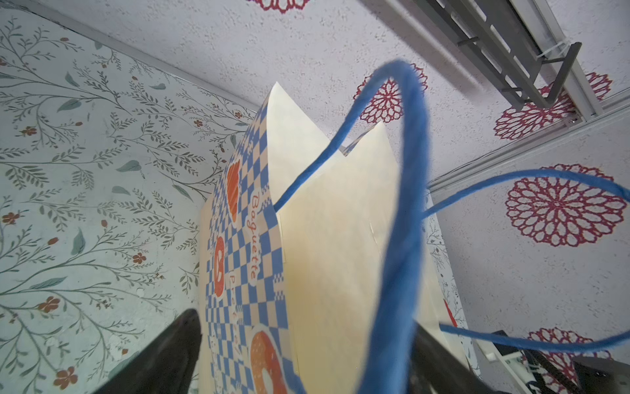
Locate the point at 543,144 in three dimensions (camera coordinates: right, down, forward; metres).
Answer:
(0.702, -0.135, 0.624)

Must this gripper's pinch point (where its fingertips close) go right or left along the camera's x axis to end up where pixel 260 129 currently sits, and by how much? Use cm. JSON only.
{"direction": "left", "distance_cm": 2.5}

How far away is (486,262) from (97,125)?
3.343 feet

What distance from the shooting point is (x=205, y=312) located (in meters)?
0.252

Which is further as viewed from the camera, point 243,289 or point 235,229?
point 235,229

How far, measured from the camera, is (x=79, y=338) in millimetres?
251

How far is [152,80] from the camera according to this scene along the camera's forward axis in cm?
41.7

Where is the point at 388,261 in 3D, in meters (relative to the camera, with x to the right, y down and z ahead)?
(0.032, 0.022, 0.077)

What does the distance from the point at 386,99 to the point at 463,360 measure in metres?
0.636

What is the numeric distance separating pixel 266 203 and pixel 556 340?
0.841m

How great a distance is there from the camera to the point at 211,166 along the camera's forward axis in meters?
0.413

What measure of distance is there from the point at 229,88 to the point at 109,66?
217 mm

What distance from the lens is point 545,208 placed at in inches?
23.75

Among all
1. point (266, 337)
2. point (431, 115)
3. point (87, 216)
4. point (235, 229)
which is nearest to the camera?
point (266, 337)

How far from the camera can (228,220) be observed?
7.70 inches

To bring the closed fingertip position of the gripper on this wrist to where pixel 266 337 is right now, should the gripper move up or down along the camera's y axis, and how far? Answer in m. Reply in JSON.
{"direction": "down", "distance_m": 0.025}

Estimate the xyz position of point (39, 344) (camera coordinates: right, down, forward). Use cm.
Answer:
(-27.6, 15.0, 23.5)

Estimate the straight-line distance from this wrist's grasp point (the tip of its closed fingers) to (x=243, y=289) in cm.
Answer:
7.4

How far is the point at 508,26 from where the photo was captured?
1.188 ft

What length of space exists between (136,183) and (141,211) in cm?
4.4

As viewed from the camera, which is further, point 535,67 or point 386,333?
point 535,67

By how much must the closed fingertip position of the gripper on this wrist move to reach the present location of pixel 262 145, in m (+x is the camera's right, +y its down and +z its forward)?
(-0.022, -0.082, 0.054)

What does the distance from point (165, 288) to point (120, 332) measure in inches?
2.42

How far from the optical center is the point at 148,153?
0.364 metres

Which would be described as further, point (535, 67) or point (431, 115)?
point (431, 115)

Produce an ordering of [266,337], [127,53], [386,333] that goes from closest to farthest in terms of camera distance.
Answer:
[386,333], [266,337], [127,53]

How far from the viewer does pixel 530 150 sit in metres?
0.646
